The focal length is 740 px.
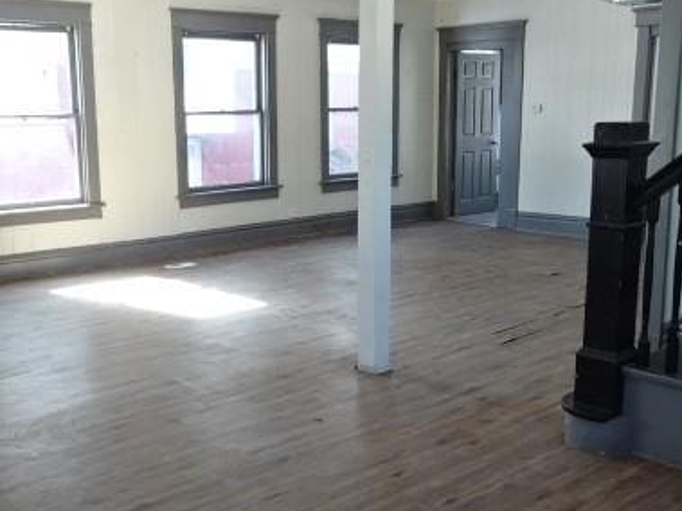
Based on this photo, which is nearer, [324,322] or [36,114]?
[324,322]

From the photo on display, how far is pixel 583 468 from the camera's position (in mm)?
2988

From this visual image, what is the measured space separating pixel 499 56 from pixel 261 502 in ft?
25.9

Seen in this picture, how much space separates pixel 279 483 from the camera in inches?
111

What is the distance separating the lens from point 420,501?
8.92 feet

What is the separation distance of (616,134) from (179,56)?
4.85 metres

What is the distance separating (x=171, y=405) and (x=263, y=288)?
2.35 metres

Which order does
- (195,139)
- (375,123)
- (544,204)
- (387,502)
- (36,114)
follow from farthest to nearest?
1. (544,204)
2. (195,139)
3. (36,114)
4. (375,123)
5. (387,502)

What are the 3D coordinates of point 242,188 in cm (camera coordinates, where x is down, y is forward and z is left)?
(-69, 755, 102)

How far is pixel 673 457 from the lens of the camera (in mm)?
3014

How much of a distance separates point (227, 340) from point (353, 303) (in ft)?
4.00

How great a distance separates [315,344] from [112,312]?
1578 mm

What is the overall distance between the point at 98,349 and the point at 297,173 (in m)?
4.15

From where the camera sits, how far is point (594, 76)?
26.0 feet

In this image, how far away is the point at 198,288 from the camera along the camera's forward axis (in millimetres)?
5775

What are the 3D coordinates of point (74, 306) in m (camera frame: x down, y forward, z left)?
(0.37, 5.21, 1.92)

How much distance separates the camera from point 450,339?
4.60 meters

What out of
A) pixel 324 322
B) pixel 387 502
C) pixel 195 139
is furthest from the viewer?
pixel 195 139

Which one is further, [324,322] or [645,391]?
[324,322]

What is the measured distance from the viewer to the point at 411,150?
9159mm

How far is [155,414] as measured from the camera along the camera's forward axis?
3.40 m

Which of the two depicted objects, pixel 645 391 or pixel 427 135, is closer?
pixel 645 391

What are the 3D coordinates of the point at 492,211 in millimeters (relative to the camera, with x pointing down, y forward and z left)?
(-578, 9877, -1935)
